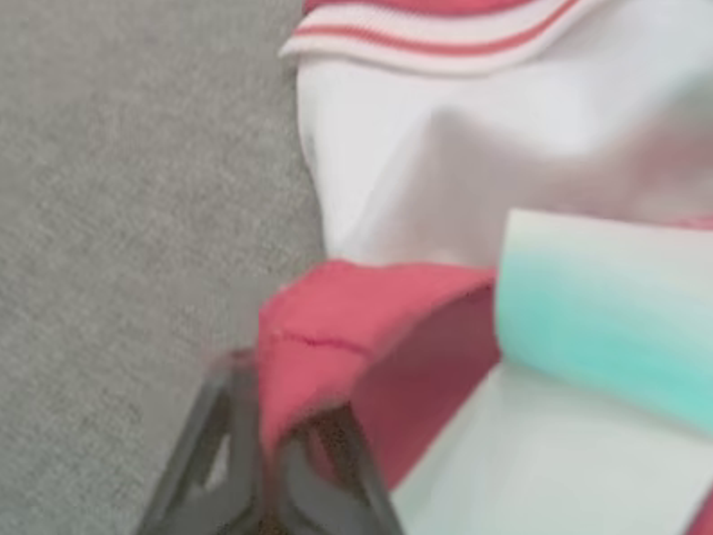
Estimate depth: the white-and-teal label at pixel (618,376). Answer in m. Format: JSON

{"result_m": 0.099}

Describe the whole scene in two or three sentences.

A close-up shows white and red fabric lying on a plain grey surface, with a red-striped white edge near the top. At the bottom, dark gripper fingers are at a raised fold of the red fabric. On the right is a curled piece that fades from white to teal.

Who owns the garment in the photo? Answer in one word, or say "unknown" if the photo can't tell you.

Unknown

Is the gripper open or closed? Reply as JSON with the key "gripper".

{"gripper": "closed"}

